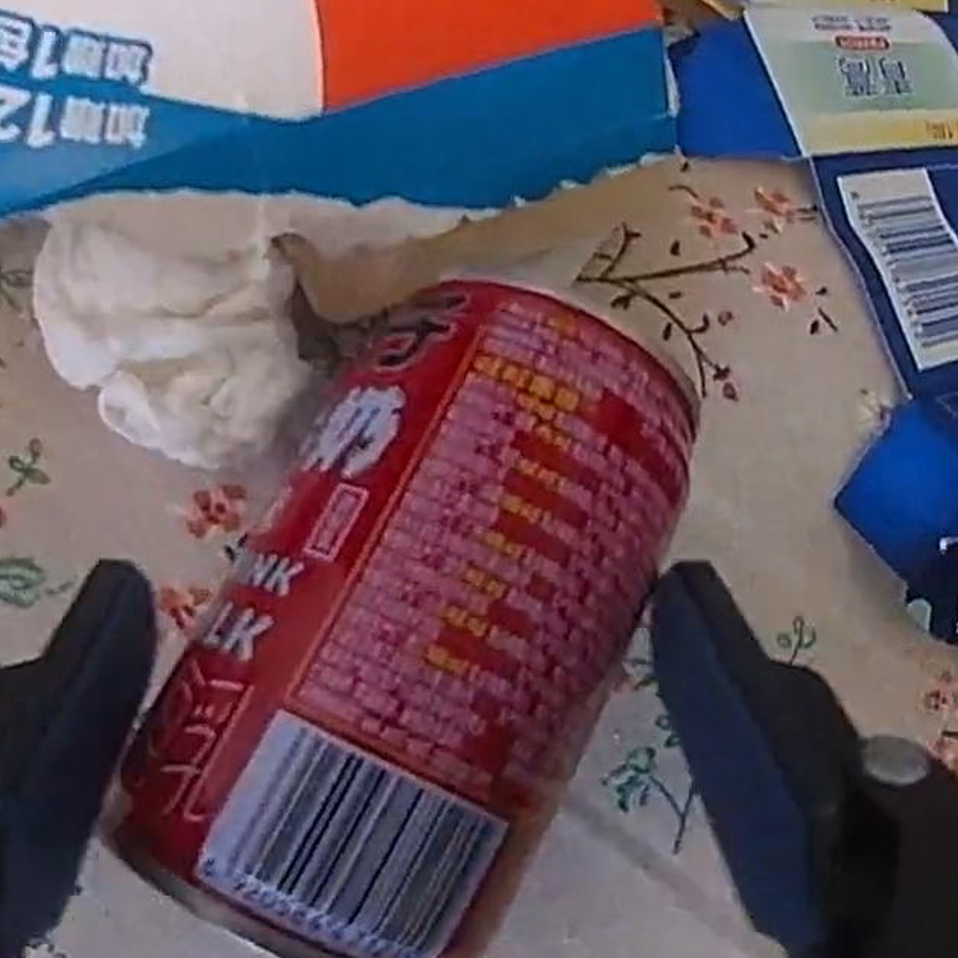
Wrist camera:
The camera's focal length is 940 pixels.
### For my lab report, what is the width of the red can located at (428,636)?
0.05 m

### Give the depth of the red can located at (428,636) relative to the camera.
0.09 m

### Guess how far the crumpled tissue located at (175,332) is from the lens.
0.13 m

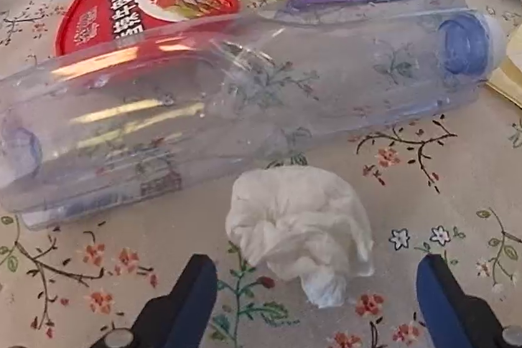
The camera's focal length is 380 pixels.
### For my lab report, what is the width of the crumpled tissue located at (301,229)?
0.04 m

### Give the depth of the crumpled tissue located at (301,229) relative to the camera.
0.11 m

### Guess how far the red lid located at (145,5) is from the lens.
0.17 m

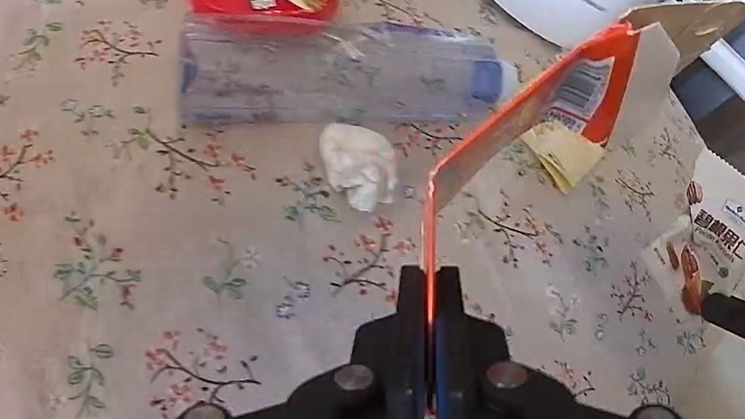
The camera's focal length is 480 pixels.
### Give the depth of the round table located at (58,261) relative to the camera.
0.18 m

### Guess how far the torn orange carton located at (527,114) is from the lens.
0.13 m

